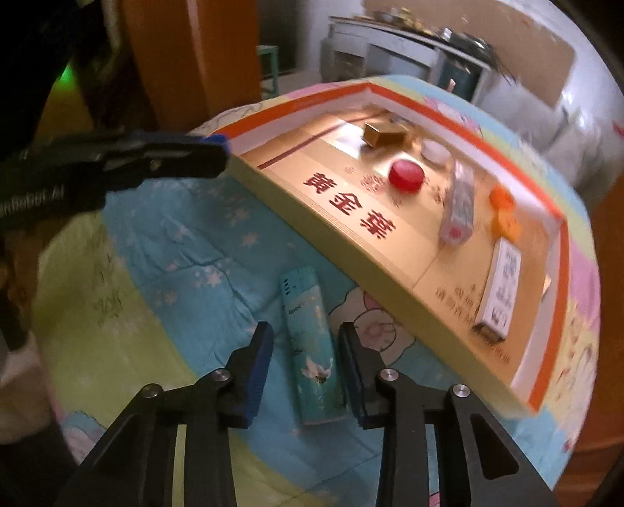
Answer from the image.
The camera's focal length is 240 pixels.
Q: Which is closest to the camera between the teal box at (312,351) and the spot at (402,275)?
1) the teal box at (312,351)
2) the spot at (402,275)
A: 1)
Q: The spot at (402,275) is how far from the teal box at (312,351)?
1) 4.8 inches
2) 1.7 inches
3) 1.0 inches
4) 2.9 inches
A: 4)
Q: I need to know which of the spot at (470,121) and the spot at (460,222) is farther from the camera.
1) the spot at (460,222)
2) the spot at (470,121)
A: 2)
